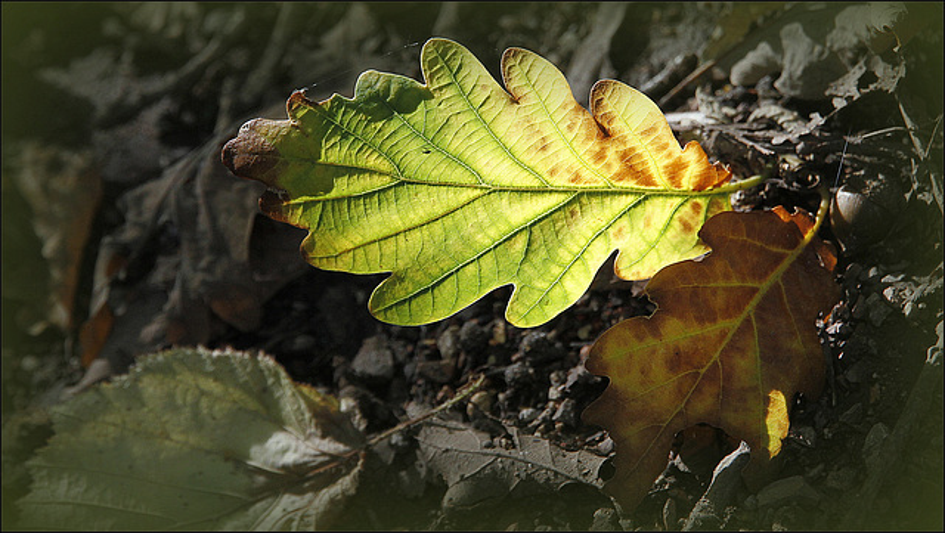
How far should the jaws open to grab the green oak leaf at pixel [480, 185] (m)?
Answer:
It's about 0.046 metres across.
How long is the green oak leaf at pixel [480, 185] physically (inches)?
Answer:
Probably 3.6 inches.
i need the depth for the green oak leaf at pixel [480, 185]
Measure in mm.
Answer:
It's roughly 214 millimetres from the lens.
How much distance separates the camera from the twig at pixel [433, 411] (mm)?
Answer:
Roughly 234 millimetres.
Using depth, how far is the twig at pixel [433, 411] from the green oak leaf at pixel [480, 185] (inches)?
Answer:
I'd say 1.9 inches.
